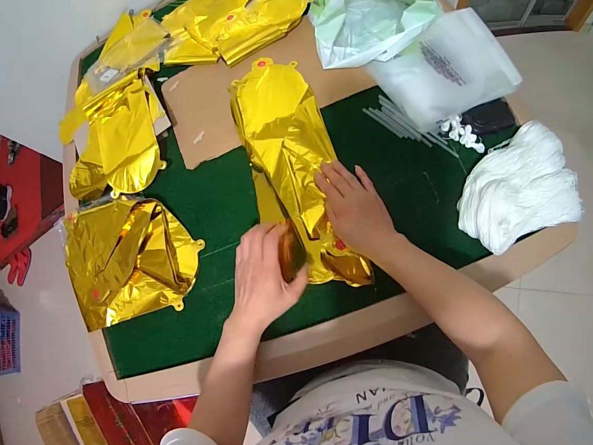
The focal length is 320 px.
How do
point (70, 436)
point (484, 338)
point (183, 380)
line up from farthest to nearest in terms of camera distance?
point (70, 436) → point (183, 380) → point (484, 338)

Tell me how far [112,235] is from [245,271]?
0.28 meters

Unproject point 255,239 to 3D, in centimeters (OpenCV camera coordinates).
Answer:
(-5.2, 2.2, 40.5)

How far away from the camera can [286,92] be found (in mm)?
523

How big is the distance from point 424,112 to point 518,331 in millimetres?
372

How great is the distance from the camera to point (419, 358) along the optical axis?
2.09m

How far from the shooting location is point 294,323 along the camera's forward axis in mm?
453

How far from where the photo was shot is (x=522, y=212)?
404mm

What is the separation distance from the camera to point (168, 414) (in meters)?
0.68

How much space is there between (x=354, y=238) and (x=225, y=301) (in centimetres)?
21.9

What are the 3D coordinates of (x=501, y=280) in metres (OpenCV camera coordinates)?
(0.330, 0.086, 0.429)

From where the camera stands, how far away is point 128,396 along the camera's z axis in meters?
0.46

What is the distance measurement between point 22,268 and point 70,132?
173.6 centimetres

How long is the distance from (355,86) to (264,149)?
0.19 metres

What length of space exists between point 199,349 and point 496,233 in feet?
1.59

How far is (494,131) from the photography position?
0.46 metres

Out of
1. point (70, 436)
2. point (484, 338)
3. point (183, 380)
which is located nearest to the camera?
point (484, 338)

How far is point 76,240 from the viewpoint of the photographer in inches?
20.04

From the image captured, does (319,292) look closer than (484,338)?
No

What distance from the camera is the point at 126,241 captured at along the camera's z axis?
49.1cm

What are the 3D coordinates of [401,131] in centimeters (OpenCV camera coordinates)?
(17.0, -15.2, 48.7)

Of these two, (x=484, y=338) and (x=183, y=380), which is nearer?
(x=484, y=338)
